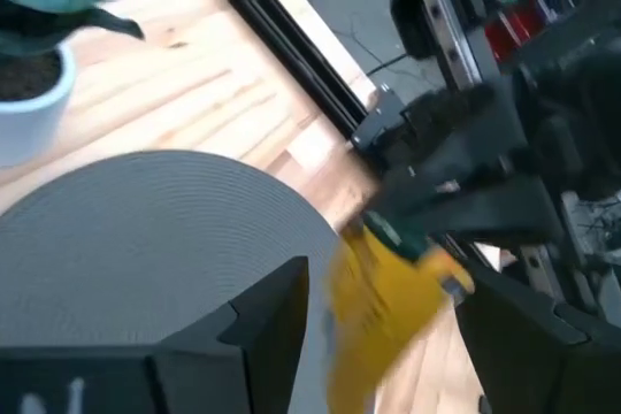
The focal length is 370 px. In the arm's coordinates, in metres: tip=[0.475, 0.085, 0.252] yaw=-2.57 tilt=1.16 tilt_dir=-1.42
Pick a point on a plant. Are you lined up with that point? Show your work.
Plant: at (24, 27)
Where the gripper would land if it went straight down: (382, 275)
Offset right in the image ≈ -0.129 m
Offset up in the image ≈ 0.128 m
Image right, in the arm's axes = (cos(yaw), sin(yaw)) = (cos(-2.57), sin(-2.57)) = (-0.841, -0.541)
Image up, in the arm's axes = (-sin(yaw), cos(yaw)) = (0.541, -0.841)
Move = offset right · image right + offset up · image up = -0.129 · (-0.841, -0.541) + 0.128 · (0.541, -0.841) = (0.178, -0.038) m
New position = tip + move = (0.475, 0.085) + (0.178, -0.038) = (0.653, 0.047) m
Length of the move = √(0.178² + (-0.038)²) = 0.182 m
Lined up (within 0.02 m)? 0.182 ≥ 0.02, so no
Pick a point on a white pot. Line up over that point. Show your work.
White pot: at (18, 122)
Where the gripper would land if it went straight down: (382, 275)
Offset right in the image ≈ -0.123 m
Offset up in the image ≈ 0.132 m
Image right, in the arm's axes = (cos(yaw), sin(yaw)) = (cos(-2.57), sin(-2.57)) = (-0.841, -0.541)
Image up, in the arm's axes = (-sin(yaw), cos(yaw)) = (0.541, -0.841)
Move = offset right · image right + offset up · image up = -0.123 · (-0.841, -0.541) + 0.132 · (0.541, -0.841) = (0.175, -0.044) m
New position = tip + move = (0.475, 0.085) + (0.175, -0.044) = (0.650, 0.041) m
Length of the move = √(0.175² + (-0.044)²) = 0.180 m
Already lined up (within 0.02 m)? 0.180 ≥ 0.02, so no
